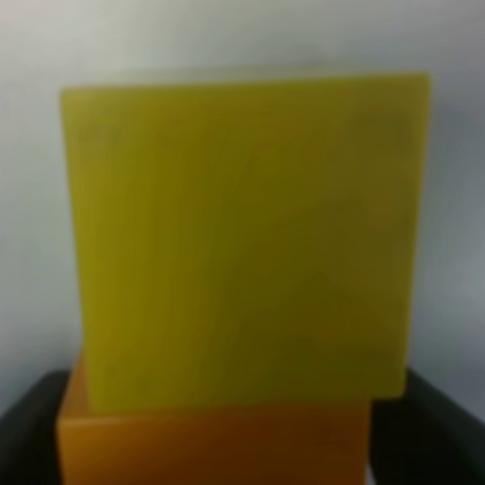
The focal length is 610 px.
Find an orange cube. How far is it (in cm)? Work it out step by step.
Pixel: (215, 445)
Edge pixels: (57, 420), (369, 420)
Size in pixels = 369 − 57 = 312 px
Actual size ≈ 4.6 cm
Depth = focal length × actual size / size in pixels = 610 × 4.6 / 312 = 9.0 cm
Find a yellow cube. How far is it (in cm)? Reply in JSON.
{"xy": [246, 244], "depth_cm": 8.0}
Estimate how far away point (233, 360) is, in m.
0.086
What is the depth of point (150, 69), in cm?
10.5
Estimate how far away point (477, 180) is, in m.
0.118
